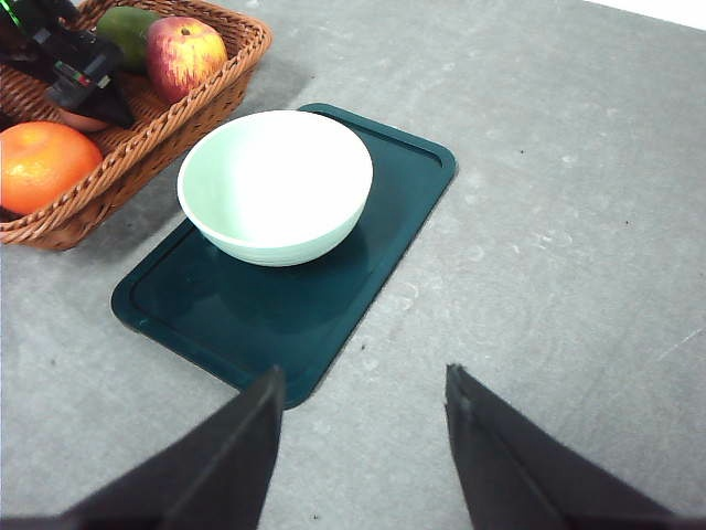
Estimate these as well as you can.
(1) Does the surface at (575, 44) fall at a range of less than 84 centimeters from the camera?
Solution: Yes.
(2) what is distance of the surface at (211, 103) to the camera
Answer in cm. Round it.
Solution: 43 centimeters.
(3) From where this photo was taken, how far away is the surface at (600, 158)? Answer in cm. Round it.
Solution: 45 centimeters.
(4) I need to know which of the surface at (378, 160) and the surface at (642, 294) is farther from the camera.
Solution: The surface at (378, 160).
(5) what is distance of the surface at (398, 115) to the camera
Answer in cm. Round it.
Solution: 48 centimeters.
(6) depth from camera for the surface at (577, 116)
Answer in cm. Round it.
Solution: 48 centimeters.
